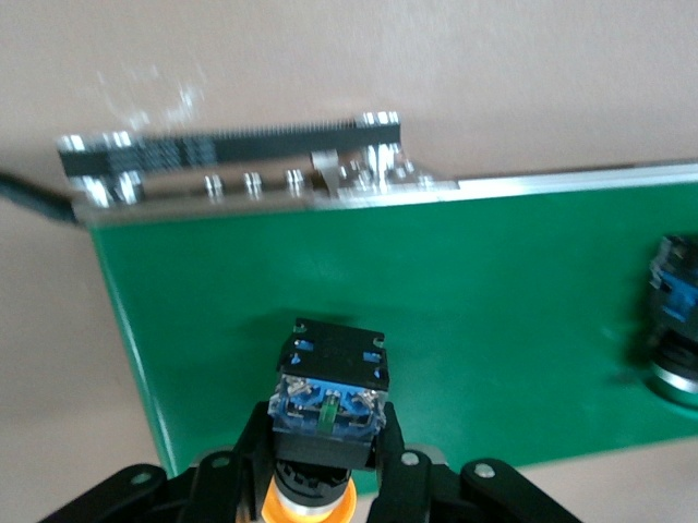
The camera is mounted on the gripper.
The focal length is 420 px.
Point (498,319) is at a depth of 18.2 centimetres.
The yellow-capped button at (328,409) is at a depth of 13.3 centimetres.
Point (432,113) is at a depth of 21.2 centimetres.
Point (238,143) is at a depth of 15.2 centimetres.
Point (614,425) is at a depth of 21.7 centimetres.
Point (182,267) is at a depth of 15.2 centimetres.
